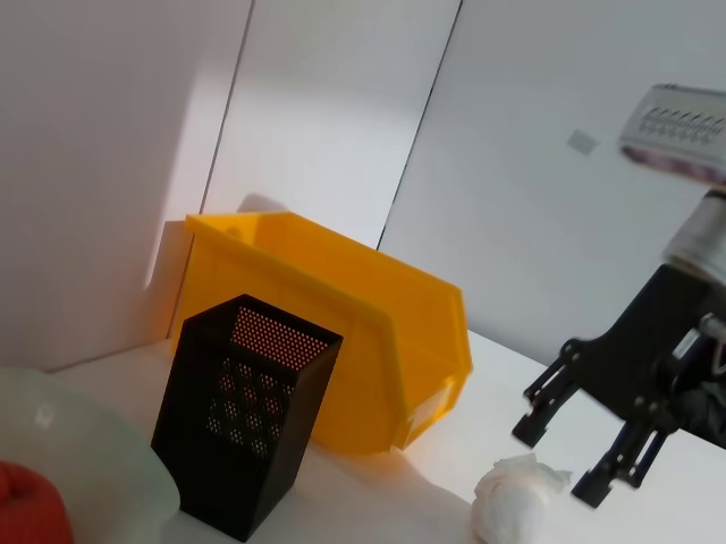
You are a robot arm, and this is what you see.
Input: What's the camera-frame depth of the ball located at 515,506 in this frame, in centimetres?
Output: 43.4 centimetres.
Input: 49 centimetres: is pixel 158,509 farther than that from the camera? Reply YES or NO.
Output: NO.
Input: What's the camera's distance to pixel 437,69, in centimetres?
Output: 85.8 centimetres.
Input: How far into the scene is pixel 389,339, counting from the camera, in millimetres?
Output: 454 millimetres.
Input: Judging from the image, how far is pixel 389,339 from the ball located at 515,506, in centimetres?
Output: 12.9 centimetres.
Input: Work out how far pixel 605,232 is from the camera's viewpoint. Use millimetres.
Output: 816 millimetres.
